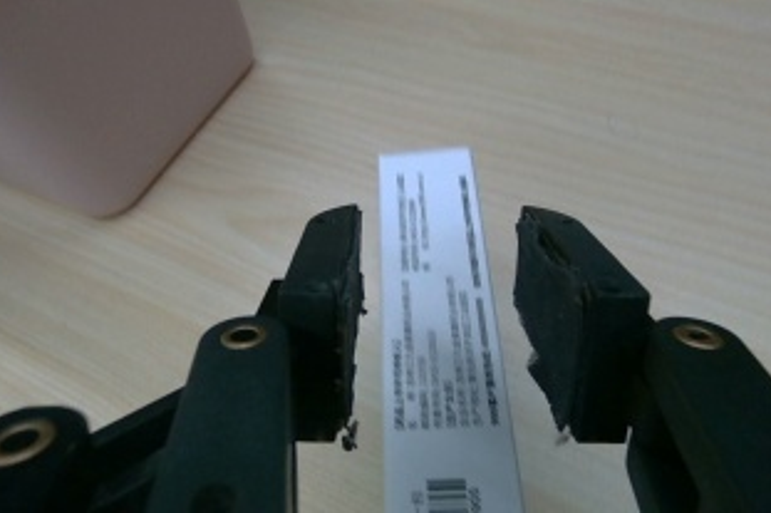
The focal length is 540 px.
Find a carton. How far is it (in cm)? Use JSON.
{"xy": [444, 328], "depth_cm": 13.1}
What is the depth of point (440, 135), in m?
0.294
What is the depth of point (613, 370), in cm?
7.5
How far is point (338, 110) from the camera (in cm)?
31.2
